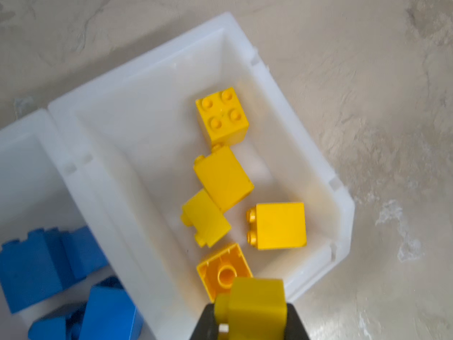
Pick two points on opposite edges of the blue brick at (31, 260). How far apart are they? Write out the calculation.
Physical size ≈ 3.8 cm
Opposite edges: (22, 241), (48, 297)
Apparent size = sqrt((48 - 22)^2 + (297 - 241)^2) = 62 px
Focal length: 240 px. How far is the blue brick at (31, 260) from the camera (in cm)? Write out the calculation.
Depth = focal length * physical size / apparent size = 240 * 3.8 / 62 = 14.7 cm
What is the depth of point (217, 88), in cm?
21.3
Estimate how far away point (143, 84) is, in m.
0.15
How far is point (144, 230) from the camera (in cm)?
13.2
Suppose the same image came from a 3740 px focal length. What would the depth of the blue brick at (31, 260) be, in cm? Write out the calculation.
Depth = focal length * physical size / apparent size = 3740 * 3.8 / 62 = 229.2 cm
